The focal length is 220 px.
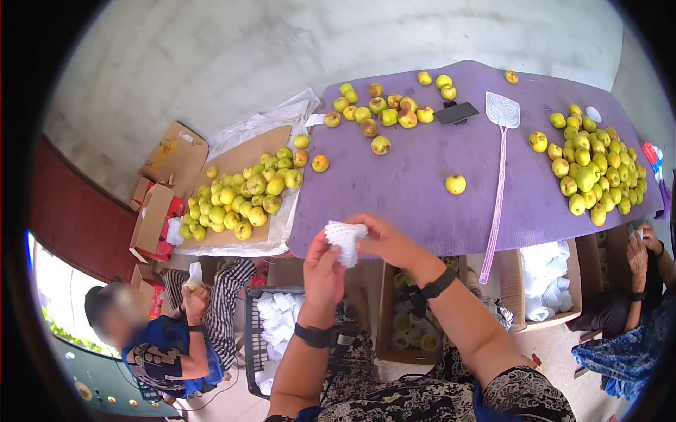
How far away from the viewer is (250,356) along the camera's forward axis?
2.143 feet

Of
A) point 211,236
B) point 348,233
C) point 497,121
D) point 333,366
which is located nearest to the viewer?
point 348,233

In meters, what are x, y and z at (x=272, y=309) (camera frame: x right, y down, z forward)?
(-0.354, 0.378, 0.783)

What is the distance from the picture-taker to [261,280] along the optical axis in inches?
40.89

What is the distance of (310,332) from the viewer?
314mm

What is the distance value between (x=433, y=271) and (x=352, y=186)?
15.14 inches

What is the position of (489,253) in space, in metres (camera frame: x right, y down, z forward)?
(0.304, 0.081, 0.431)

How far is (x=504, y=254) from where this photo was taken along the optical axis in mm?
657

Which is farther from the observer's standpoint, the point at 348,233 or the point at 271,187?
the point at 271,187

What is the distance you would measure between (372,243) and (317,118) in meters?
0.693

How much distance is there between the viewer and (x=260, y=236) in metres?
0.699

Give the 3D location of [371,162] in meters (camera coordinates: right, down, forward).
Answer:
(0.040, -0.177, 0.666)

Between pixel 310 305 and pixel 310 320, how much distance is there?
0.026 m

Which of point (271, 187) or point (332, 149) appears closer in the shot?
point (271, 187)

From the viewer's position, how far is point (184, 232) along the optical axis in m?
0.786

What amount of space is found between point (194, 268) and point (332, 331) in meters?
0.739

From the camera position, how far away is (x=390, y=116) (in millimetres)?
660

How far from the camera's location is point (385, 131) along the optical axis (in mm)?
696

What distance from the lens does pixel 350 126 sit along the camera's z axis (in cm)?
76.4

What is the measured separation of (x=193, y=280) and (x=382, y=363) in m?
0.859

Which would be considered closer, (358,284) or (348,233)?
(348,233)

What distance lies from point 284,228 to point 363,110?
485 millimetres

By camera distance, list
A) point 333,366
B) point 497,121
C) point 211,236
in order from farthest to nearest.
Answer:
point 211,236, point 497,121, point 333,366
